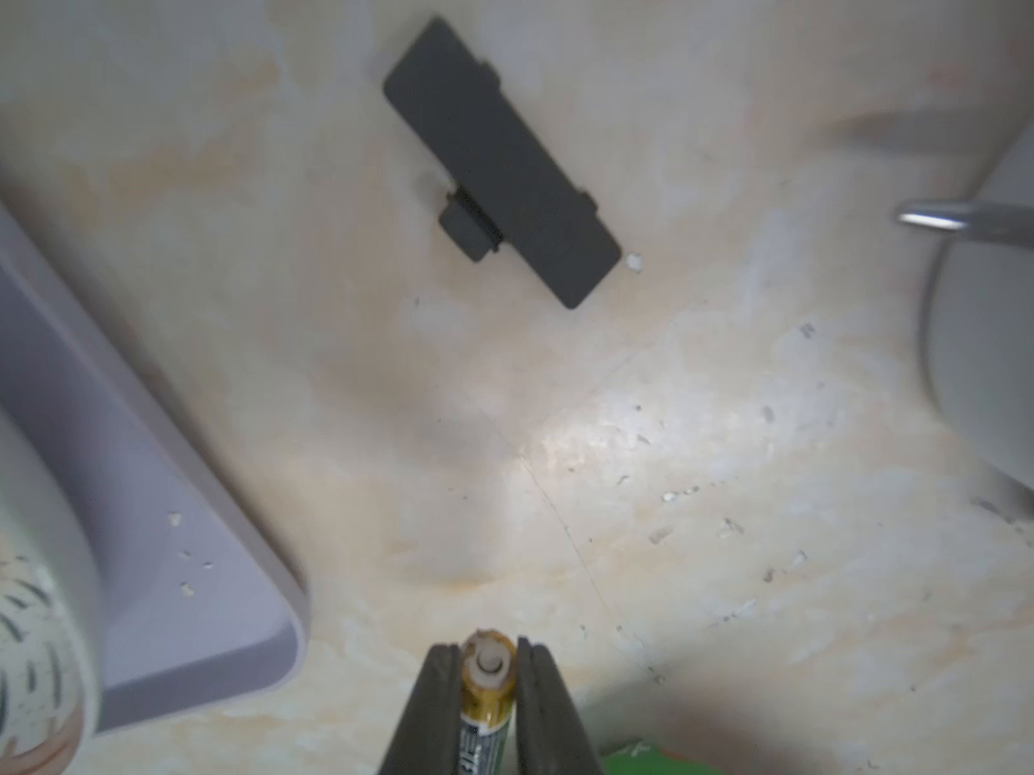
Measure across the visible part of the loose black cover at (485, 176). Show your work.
Real span ≈ 2.2 cm
Opposite edges: (442, 210), (536, 138)
Apparent span = sqrt((536 - 442)^2 + (210 - 138)^2) = 118 px
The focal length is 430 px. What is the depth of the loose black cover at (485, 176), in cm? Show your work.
Depth = focal length * real span / apparent span = 430 * 2.2 / 118 = 8.0 cm
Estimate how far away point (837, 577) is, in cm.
13.0
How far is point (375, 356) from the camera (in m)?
0.107
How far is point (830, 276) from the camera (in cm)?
9.4
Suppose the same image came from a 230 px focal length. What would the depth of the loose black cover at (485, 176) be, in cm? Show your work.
Depth = focal length * real span / apparent span = 230 * 2.2 / 118 = 4.3 cm
